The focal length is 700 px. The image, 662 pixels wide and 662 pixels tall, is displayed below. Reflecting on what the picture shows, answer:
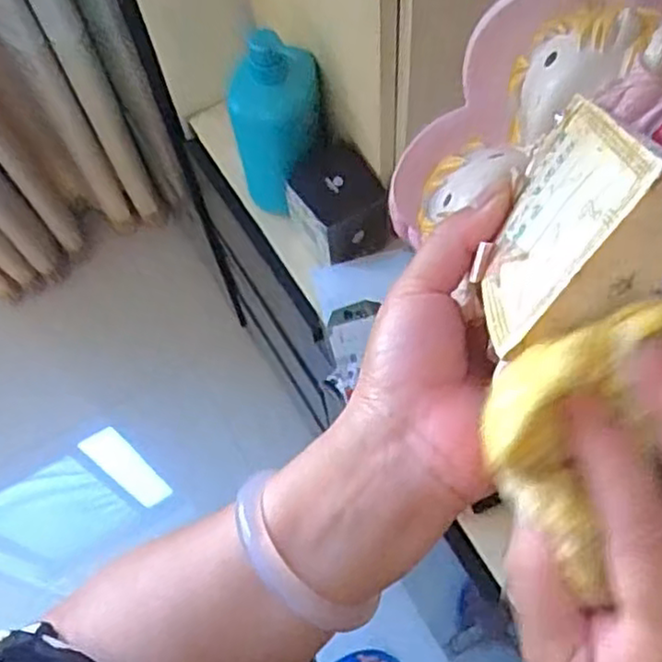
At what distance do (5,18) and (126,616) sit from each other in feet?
3.96

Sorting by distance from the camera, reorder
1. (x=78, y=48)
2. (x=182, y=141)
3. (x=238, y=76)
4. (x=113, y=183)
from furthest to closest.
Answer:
1. (x=113, y=183)
2. (x=78, y=48)
3. (x=182, y=141)
4. (x=238, y=76)

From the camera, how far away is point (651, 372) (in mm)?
198

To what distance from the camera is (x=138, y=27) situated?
78.1 centimetres

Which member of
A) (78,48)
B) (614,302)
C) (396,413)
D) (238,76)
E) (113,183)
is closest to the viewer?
(614,302)

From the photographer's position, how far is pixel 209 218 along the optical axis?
1.05 m

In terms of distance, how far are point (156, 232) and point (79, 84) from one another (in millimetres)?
467

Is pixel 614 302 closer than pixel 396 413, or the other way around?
pixel 614 302

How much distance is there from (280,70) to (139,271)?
4.086ft

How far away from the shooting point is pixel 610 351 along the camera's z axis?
0.668 ft

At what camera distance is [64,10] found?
1199mm

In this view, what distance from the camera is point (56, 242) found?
5.295ft

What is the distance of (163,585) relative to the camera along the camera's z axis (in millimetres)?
276

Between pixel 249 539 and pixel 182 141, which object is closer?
pixel 249 539

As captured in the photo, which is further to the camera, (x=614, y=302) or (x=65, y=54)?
(x=65, y=54)

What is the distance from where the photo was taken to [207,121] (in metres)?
0.92

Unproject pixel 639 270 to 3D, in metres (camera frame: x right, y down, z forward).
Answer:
(0.089, -0.017, 0.203)

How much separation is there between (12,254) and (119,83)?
460 mm

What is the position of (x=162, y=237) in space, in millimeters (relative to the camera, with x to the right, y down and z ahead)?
(-420, -234, 1757)

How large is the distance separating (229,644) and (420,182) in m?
0.22

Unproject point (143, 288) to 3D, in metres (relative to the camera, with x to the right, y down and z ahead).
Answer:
(-0.502, -0.115, 1.882)

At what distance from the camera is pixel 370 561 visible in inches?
10.00

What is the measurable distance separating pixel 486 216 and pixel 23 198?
1.41 m
